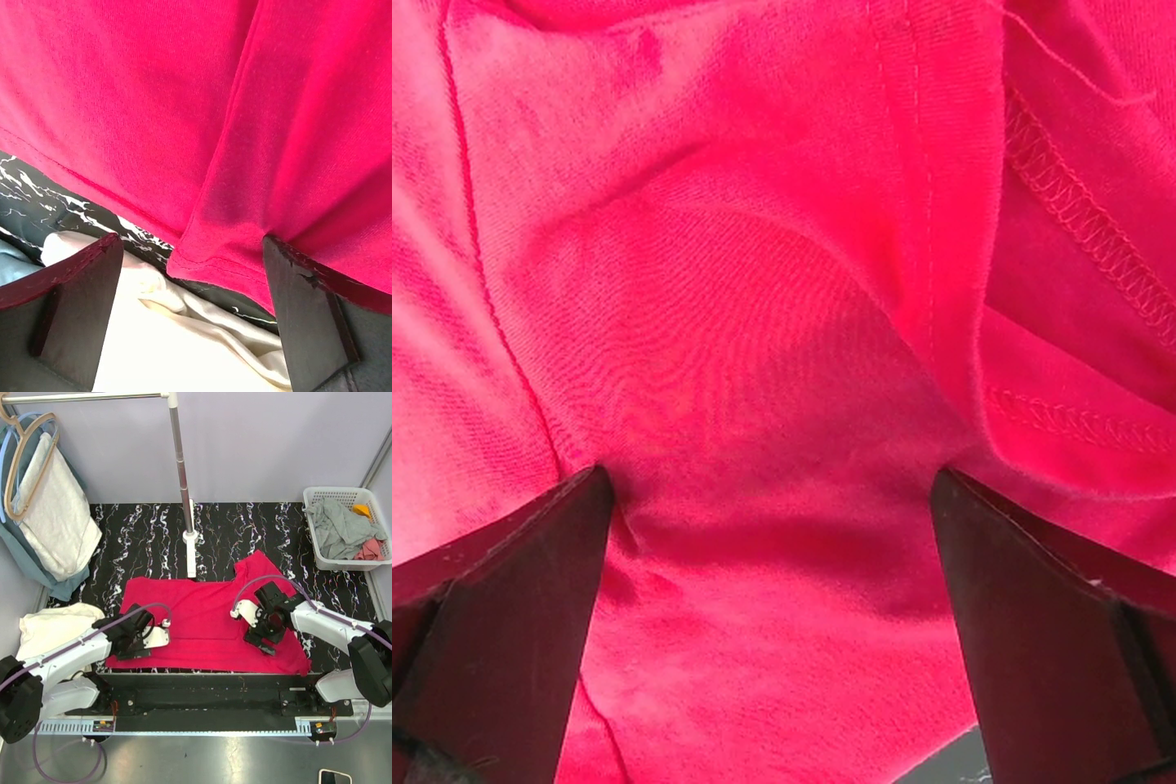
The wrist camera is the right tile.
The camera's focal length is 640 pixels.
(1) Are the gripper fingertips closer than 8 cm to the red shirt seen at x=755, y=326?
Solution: yes
